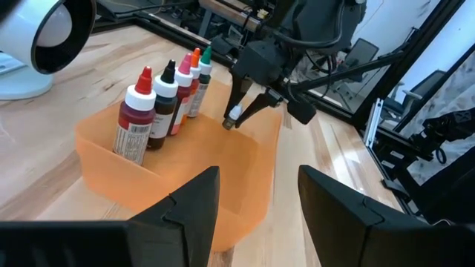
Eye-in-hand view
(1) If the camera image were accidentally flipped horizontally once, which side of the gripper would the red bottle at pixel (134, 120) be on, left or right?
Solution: right
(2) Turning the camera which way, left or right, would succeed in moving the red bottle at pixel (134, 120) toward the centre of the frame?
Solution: left
